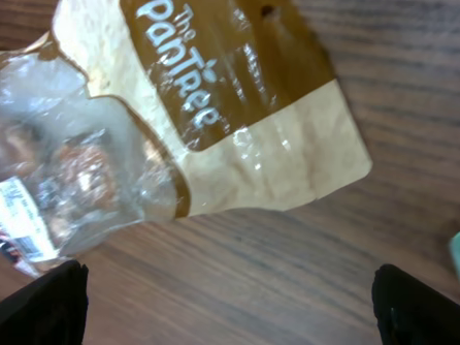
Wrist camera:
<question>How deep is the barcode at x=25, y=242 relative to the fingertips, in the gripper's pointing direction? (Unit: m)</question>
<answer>Still 0.074m.</answer>
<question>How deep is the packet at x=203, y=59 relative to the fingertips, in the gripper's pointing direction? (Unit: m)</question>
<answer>Still 0.067m.</answer>
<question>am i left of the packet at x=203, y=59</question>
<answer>no</answer>
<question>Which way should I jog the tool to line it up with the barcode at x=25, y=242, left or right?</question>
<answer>Left, that's it.</answer>
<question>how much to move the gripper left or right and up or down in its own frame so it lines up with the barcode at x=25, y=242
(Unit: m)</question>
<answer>Move the gripper 0.118m left and 0.047m down.</answer>
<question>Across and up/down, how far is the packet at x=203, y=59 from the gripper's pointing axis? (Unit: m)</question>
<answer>You'd move 0.014m left and 0.051m up.</answer>
